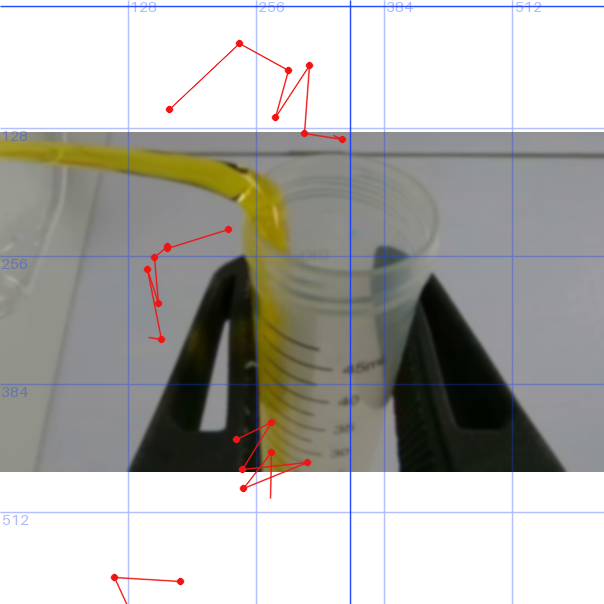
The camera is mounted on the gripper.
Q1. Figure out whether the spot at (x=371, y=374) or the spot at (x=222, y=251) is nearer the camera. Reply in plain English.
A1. The spot at (x=371, y=374) is nearer the lens.

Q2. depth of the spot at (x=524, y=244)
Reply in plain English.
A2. Looks like 383 millimeters.

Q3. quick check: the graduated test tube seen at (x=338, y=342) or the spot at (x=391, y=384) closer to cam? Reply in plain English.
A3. The graduated test tube seen at (x=338, y=342) is nearer.

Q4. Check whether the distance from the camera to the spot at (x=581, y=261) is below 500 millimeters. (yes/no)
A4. Yes

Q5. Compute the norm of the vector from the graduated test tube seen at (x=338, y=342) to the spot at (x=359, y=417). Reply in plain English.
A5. 32 millimeters

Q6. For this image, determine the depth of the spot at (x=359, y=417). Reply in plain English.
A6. Approximately 154 millimeters.

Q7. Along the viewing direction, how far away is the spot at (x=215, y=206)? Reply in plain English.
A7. About 397 millimeters from the camera.

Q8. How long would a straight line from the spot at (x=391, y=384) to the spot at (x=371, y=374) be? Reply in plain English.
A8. Approximately 14 millimeters.

